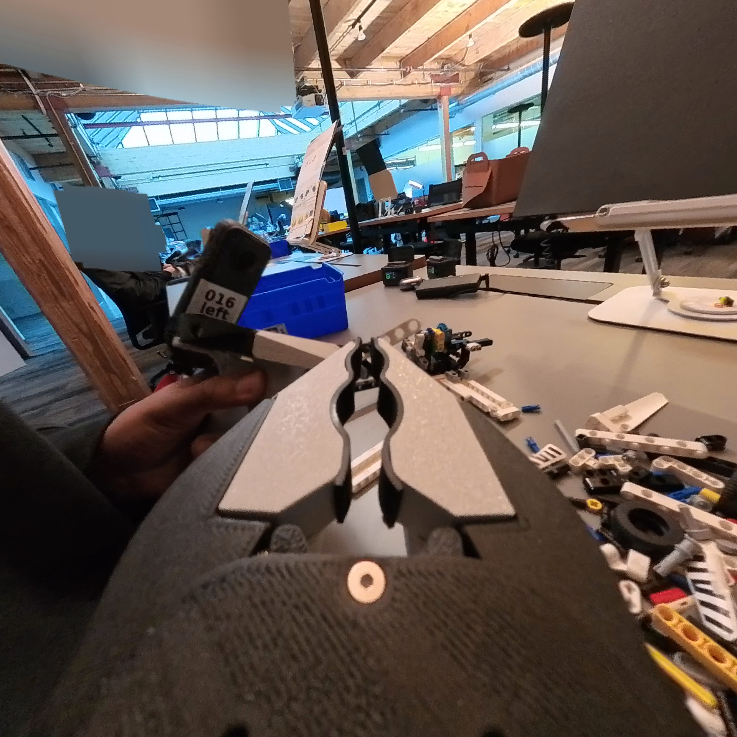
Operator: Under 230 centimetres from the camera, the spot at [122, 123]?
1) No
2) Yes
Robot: 1
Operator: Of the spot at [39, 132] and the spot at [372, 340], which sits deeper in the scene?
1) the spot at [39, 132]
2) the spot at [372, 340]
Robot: 1
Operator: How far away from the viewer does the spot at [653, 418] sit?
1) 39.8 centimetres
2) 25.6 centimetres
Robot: 2
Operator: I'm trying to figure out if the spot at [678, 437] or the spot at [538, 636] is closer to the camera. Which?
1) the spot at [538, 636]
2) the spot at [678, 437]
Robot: 1
